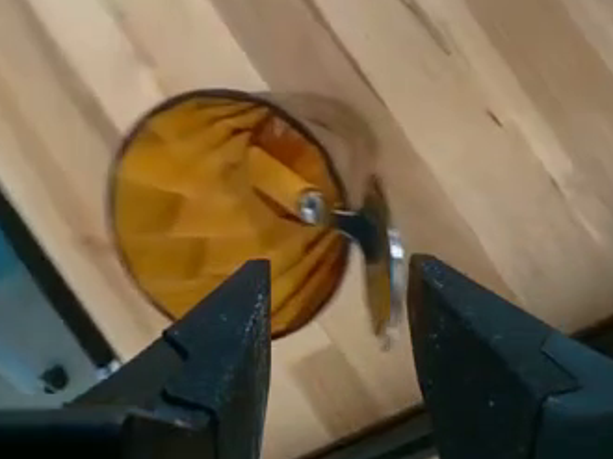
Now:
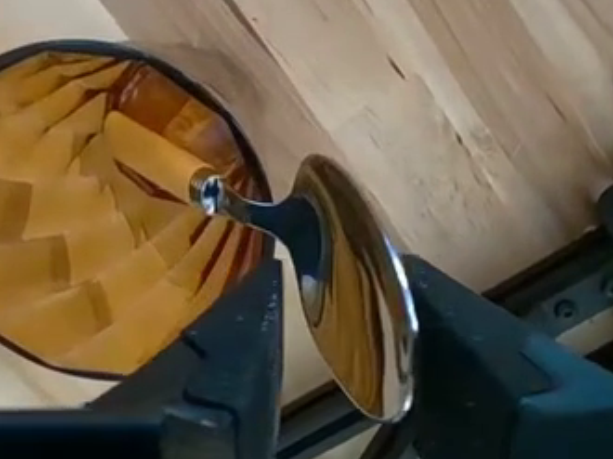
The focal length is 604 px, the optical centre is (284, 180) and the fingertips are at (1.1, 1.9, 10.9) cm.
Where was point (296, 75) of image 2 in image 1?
[405, 121]
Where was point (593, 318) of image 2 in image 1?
out of view
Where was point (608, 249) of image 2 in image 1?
out of view
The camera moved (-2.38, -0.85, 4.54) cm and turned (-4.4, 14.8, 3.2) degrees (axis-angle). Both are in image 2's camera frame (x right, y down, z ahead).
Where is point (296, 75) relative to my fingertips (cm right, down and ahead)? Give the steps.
In image 1: (405, 121)
Lens distortion: small
Without the rotation = (405, 121) rotated by (4.4, -14.8, -3.2) degrees = (243, 73)
Disparity in x = 243 - 296 = -53 px
Pixels from centre = 243 - 284 = -41 px
Depth = (focal length × move right - pixels from centre × move ahead) / disparity = (604 × (-2.38) - (-41) × 4.54) / (-53) = (-1437.52 - (-186.14)) / (-53) = -1251.38 / (-53) = 23.6 cm
Right of the camera = (x - centre x) × depth / focal length = (296 - 284) × 23.6 / 604 = 0.5 cm
Down from the camera = (y - centre y) × depth / focal length = (75 - 180) × 23.6 / 604 = -4.1 cm
From the fingertips = (right, down, depth) - fingertips = (0.5, -4.1, 23.6) - (1.1, 1.9, 10.9) = (-0.6, -6.0, 12.7) cm
Would closing now pinch that exact spot? no
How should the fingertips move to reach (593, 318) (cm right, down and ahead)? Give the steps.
In image 1: out of view, so can't triangulate
Depth ≈ 26.8 cm
Right of the camera = (x - centre x) × depth / focal length = (593 - 284) × 26.8 / 604 = 13.7 cm
Down from the camera = (y - centre y) × depth / focal length = (318 - 180) × 26.8 / 604 = 6.1 cm
From the fingertips = (right, down, depth) - fingertips = (13.7, 6.1, 26.8) - (1.1, 1.9, 10.9) = (12.6, 4.2, 15.9) cm
Would closing now pinch that exact spot? no
